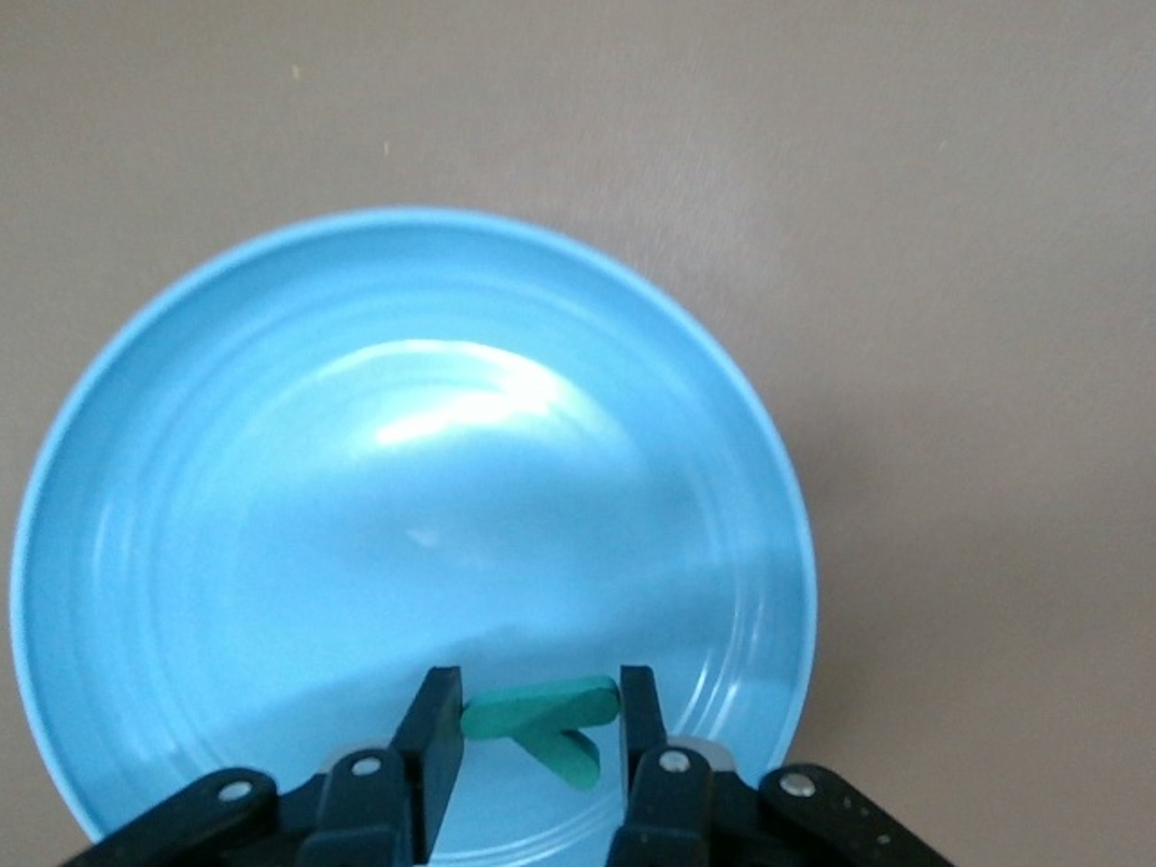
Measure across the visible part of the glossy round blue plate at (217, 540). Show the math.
Real size ≈ 18.9 cm
Edges: (14, 544), (794, 478)
Apparent size = √((794 − 14)² + (544 − 478)²) = 783 px
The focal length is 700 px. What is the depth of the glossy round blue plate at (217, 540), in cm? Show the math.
Depth = focal length × real size / apparent size = 700 × 18.9 / 783 = 16.9 cm
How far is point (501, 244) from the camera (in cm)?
17.3
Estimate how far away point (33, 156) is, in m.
0.186
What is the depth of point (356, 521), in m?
0.187
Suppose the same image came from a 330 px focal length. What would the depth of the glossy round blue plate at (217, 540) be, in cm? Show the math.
Depth = focal length × real size / apparent size = 330 × 18.9 / 783 = 8.0 cm
